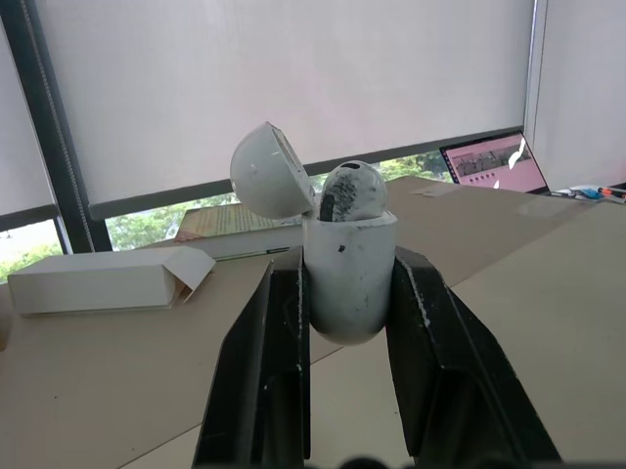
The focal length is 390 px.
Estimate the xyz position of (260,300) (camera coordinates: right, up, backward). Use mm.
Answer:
(-10, -12, -72)

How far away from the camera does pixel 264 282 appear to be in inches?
2.97

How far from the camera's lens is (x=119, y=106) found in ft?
2.191

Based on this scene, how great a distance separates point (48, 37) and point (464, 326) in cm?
76.6

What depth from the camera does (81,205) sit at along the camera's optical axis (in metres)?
0.641

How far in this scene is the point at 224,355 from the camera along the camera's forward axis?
6.5 centimetres

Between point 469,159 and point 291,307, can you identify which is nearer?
point 291,307

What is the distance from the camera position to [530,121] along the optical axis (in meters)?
1.245

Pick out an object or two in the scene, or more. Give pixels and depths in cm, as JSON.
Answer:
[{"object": "lid", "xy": [269, 170], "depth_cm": 7.9}, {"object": "earbud case", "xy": [348, 268], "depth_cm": 7.7}]

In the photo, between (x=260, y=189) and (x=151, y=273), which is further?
(x=151, y=273)

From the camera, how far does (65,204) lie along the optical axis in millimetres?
636

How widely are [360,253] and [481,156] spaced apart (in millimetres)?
1102

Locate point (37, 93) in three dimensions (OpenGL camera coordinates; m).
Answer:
(-0.425, 0.216, -0.587)

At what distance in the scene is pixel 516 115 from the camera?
123.0 cm

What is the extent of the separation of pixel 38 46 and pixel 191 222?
37.0cm

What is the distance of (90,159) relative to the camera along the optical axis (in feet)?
2.147

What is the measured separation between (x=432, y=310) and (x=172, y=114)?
2.440ft

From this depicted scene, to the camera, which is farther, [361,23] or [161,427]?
[361,23]
